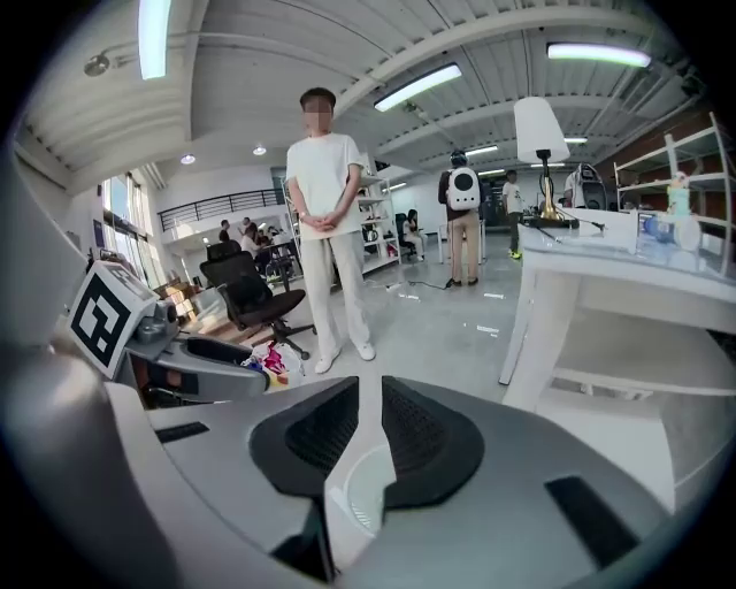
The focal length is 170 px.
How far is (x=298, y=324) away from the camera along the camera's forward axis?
182.6 centimetres

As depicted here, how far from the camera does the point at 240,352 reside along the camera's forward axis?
0.568ft

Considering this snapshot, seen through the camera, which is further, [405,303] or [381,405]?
[405,303]

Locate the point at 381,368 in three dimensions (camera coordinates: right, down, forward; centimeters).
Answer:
(5.9, 48.7, 106.0)

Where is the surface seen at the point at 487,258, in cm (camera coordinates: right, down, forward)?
(233.3, -70.3, 311.5)

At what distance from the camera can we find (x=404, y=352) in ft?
3.806

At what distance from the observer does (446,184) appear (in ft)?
5.415

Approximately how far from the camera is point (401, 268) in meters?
3.387

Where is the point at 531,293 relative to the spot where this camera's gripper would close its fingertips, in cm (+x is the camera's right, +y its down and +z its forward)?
(57.2, -4.9, 37.9)

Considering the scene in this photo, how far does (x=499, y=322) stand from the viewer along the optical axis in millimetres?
1222

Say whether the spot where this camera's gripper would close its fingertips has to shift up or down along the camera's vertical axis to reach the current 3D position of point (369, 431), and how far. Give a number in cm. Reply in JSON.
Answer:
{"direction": "down", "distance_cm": 58.6}

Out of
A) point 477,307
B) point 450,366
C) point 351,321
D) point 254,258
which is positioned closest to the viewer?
point 450,366

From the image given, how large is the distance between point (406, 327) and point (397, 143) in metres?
4.113

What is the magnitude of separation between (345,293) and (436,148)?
5.165 meters

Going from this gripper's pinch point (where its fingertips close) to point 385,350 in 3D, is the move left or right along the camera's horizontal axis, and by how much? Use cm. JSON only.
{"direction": "right", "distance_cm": 10.7}

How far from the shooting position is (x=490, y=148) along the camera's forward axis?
114.74 inches

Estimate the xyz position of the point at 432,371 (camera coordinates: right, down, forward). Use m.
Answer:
(0.365, 0.468, 0.957)

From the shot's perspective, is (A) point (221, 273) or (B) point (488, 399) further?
(A) point (221, 273)

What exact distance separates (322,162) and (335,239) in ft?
1.430

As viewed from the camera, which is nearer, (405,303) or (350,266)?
(350,266)

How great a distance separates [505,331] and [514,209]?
2.957 metres

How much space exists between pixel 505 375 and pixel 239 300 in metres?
2.000

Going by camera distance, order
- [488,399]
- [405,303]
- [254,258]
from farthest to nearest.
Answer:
[254,258] → [405,303] → [488,399]

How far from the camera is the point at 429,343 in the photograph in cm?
120.2

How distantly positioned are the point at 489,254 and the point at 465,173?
8.266ft

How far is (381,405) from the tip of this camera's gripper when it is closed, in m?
0.875

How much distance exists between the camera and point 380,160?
383.3 centimetres
